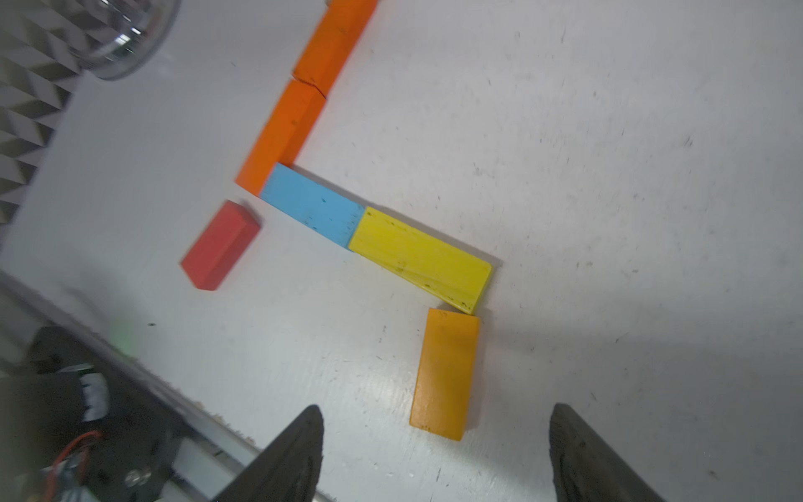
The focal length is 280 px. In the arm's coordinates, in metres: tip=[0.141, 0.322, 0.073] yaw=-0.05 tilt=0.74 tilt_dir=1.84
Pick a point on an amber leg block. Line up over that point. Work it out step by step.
Amber leg block: at (446, 373)
Where the gripper would land: (456, 391)
Error right in the picture: about -0.004 m
Error up in the picture: about 0.008 m
Picture right, in the arm's axes = (cos(yaw), sin(yaw)) = (cos(-0.05), sin(-0.05)) = (0.999, -0.050)
Picture up, in the arm's axes = (-sin(yaw), cos(yaw)) = (0.050, 0.999)
Move = error right * picture right + error up * picture up = -0.004 * (0.999, -0.050) + 0.008 * (0.050, 0.999) = (-0.004, 0.008) m
New position = tip + move = (0.141, 0.322) + (-0.004, 0.008) = (0.137, 0.330) m
Length of the move = sqrt((-0.004)^2 + 0.008^2) = 0.009 m
Lined up before moving (within 0.02 m)? 0.009 < 0.02, so yes
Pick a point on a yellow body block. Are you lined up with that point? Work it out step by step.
Yellow body block: at (420, 259)
Where the gripper would land: (456, 391)
Error right in the picture: about -0.019 m
Error up in the picture: about 0.066 m
Picture right, in the arm's axes = (cos(yaw), sin(yaw)) = (cos(-0.05), sin(-0.05)) = (0.999, -0.050)
Picture up, in the arm's axes = (-sin(yaw), cos(yaw)) = (0.050, 0.999)
Move = error right * picture right + error up * picture up = -0.019 * (0.999, -0.050) + 0.066 * (0.050, 0.999) = (-0.016, 0.067) m
New position = tip + move = (0.141, 0.322) + (-0.016, 0.067) = (0.125, 0.389) m
Length of the move = sqrt((-0.016)^2 + 0.067^2) = 0.069 m
Lined up (within 0.02 m)? 0.069 >= 0.02, so no
